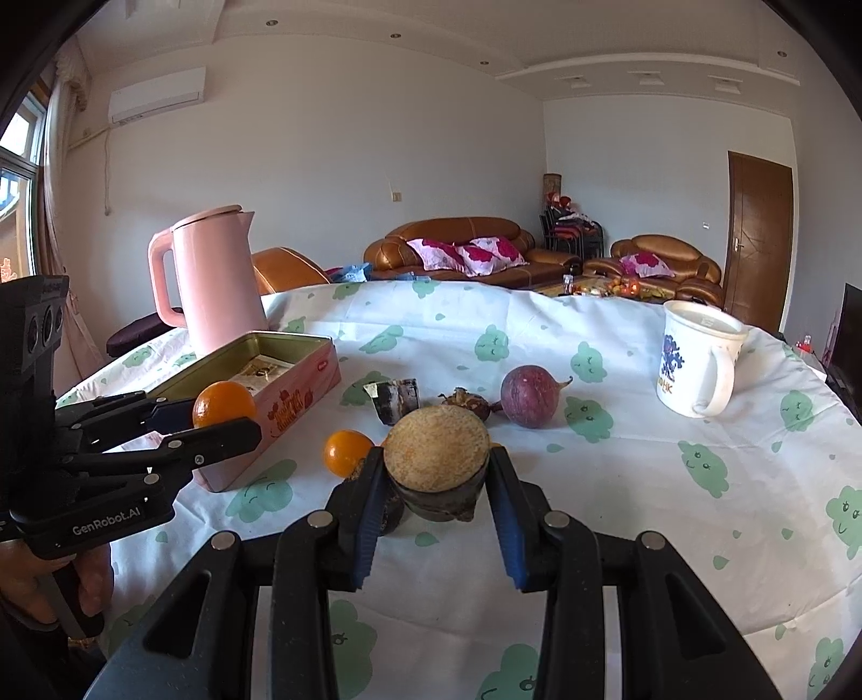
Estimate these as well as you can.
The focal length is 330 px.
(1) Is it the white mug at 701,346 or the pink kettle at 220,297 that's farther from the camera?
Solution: pink kettle
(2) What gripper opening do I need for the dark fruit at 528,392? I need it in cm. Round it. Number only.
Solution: 5
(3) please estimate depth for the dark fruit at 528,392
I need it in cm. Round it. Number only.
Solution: 25
